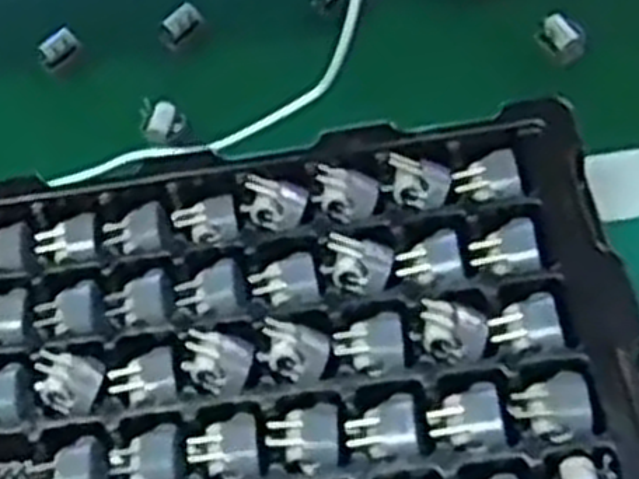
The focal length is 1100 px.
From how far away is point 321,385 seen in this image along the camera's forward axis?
0.450 metres

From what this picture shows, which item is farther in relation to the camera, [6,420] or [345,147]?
[345,147]

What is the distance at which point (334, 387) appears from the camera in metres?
0.452

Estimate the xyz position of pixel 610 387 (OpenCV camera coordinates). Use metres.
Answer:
(0.112, 0.057, 0.445)

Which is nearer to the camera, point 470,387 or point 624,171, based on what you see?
point 470,387

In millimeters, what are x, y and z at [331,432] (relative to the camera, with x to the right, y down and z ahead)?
(4, 77, 446)

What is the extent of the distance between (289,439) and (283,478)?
0.063 ft

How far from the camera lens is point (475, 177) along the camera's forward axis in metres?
0.509

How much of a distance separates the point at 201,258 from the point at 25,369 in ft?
0.298

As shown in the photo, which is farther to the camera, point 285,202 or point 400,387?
point 285,202

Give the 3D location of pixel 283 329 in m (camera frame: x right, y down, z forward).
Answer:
(-0.015, 0.038, 0.468)

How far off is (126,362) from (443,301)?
13.8cm

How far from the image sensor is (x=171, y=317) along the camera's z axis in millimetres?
480

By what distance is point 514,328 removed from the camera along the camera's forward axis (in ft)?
1.539

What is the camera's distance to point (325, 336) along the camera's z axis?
0.471 m

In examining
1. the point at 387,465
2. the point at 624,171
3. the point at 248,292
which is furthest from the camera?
the point at 624,171

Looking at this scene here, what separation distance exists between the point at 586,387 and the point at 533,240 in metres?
0.070

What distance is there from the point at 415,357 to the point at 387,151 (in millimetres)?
99

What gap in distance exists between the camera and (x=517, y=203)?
0.492 metres

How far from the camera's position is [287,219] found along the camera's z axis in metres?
0.499

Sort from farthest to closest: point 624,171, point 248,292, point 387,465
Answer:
point 624,171
point 248,292
point 387,465

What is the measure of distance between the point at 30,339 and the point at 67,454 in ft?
0.174

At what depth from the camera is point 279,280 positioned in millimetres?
486
